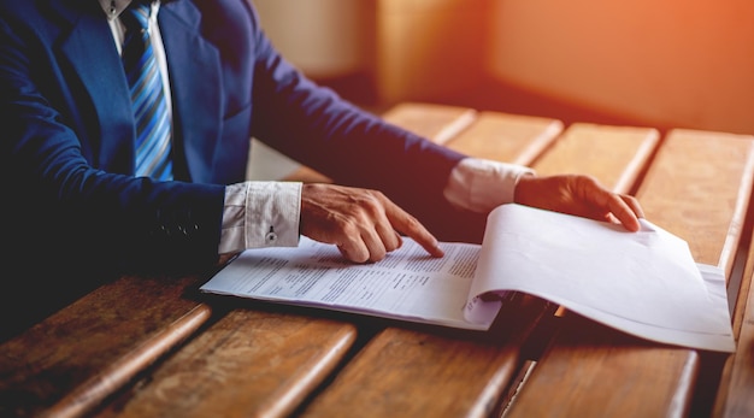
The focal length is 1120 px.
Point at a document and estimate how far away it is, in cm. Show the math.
Location: (504, 265)
Edges: (218, 272), (724, 283)
Span in pixels = sqrt((724 - 218)**2 + (283 - 272)**2) = 506 px
Real span ~ 37.0 cm
Distance from the camera = focal length * real span / span in pixels = 1120 * 37.0 / 506 = 81.9 cm
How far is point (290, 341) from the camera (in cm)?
77.8
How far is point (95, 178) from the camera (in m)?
0.911
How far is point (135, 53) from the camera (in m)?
1.050
